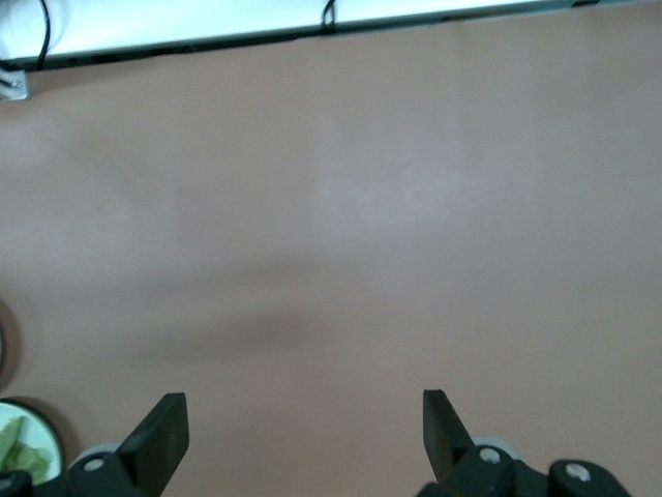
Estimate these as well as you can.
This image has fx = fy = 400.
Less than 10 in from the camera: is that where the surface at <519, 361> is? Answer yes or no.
no
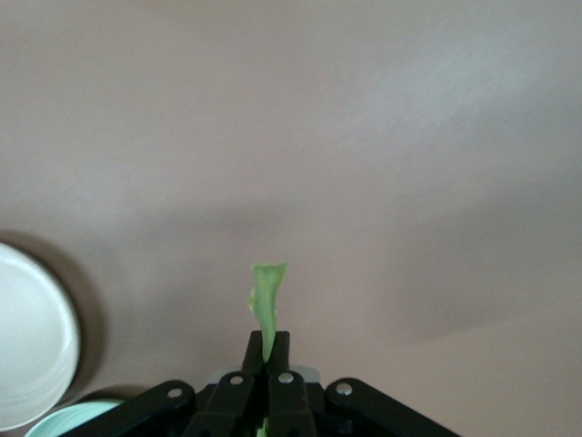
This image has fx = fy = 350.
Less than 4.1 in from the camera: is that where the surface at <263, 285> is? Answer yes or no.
no
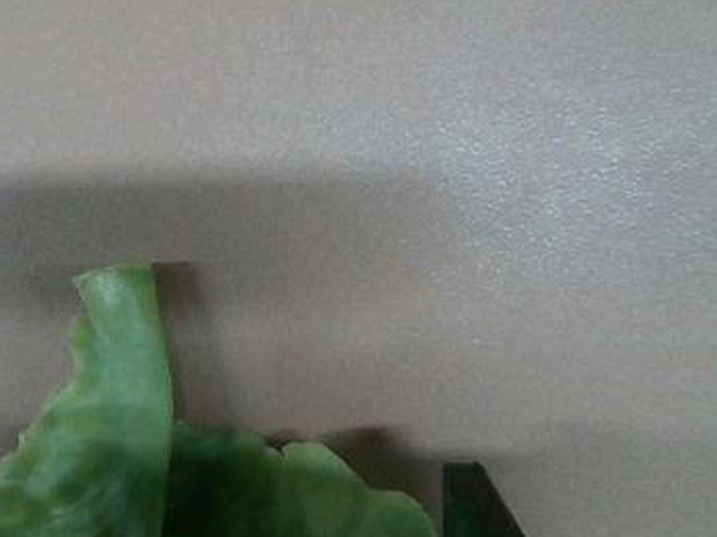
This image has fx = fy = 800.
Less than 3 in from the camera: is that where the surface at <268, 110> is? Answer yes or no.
no
